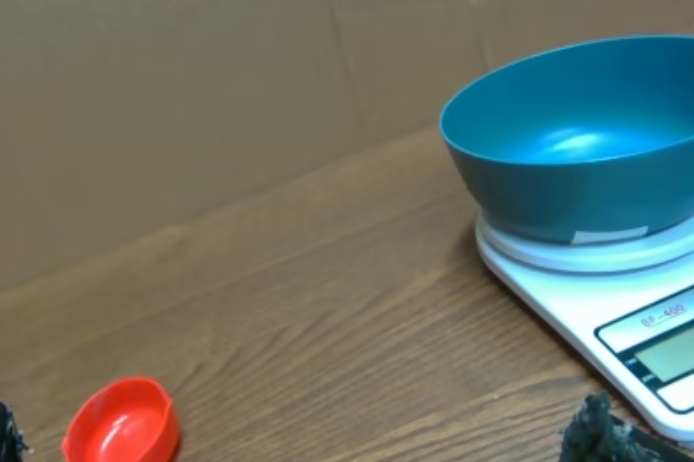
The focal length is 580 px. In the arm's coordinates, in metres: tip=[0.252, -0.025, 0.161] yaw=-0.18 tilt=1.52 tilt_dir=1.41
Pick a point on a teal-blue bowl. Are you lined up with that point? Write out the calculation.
Teal-blue bowl: at (608, 129)
Spot straight below the gripper: below the image
Offset right in the image ≈ 0.184 m
Offset up in the image ≈ 0.307 m
Image right, in the arm's axes = (cos(yaw), sin(yaw)) = (cos(-0.18), sin(-0.18)) = (0.984, -0.179)
Image up, in the arm's axes = (-sin(yaw), cos(yaw)) = (0.179, 0.984)
Move = offset right * image right + offset up * image up = 0.184 * (0.984, -0.179) + 0.307 * (0.179, 0.984) = (0.236, 0.269) m
Goal = tip + move = (0.252, -0.025) + (0.236, 0.269) = (0.488, 0.244) m
Distance to move = sqrt(0.236^2 + 0.269^2) = 0.358 m
Lined up (within 0.02 m)? 0.358 >= 0.02, so no
